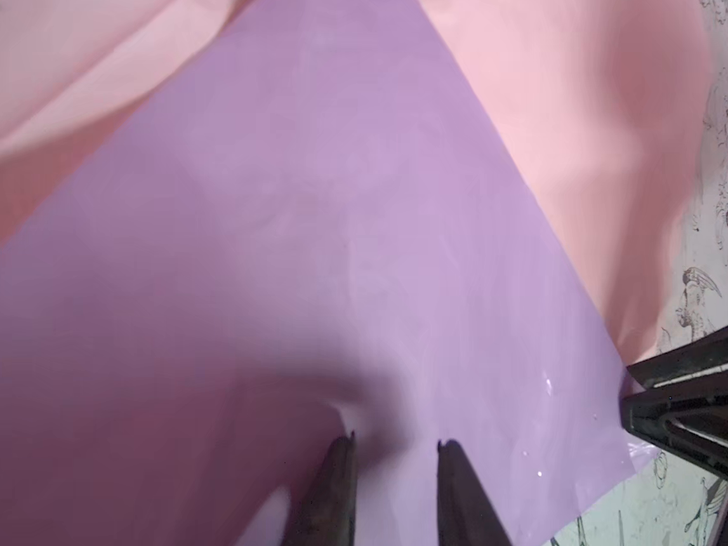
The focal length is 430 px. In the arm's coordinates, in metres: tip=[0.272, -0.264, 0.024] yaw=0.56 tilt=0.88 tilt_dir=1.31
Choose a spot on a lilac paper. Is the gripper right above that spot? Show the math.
Lilac paper: at (82, 492)
Going straight down, the gripper lands at: (359, 452)
Error right in the picture ≈ -0.054 m
Error up in the picture ≈ 0.008 m, ignoring height (the point only appears below the landing spot because of the viewpoint)
Picture right, in the arm's axes = (cos(yaw), sin(yaw)) = (cos(0.56), sin(0.56)) = (0.847, 0.531)
Picture up, in the arm's axes = (-sin(yaw), cos(yaw)) = (-0.531, 0.847)
Move = error right × picture right + error up × picture up = -0.054 × (0.847, 0.531) + 0.008 × (-0.531, 0.847) = (-0.050, -0.022) m
Goal = tip + move = (0.272, -0.264) + (-0.050, -0.022) = (0.222, -0.286) m
Distance to move = √((-0.050)² + (-0.022)²) = 0.055 m
Lined up (within 0.02 m)? 0.055 ≥ 0.02, so no
